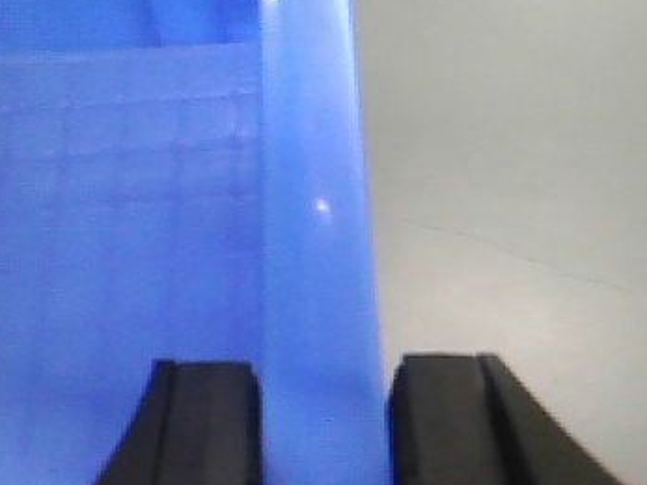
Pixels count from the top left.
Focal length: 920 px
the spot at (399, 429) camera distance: 0.109 m
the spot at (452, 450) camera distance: 0.102 m
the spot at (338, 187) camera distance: 0.118 m
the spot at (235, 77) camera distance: 0.322 m
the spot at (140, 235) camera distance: 0.309 m
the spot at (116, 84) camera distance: 0.324 m
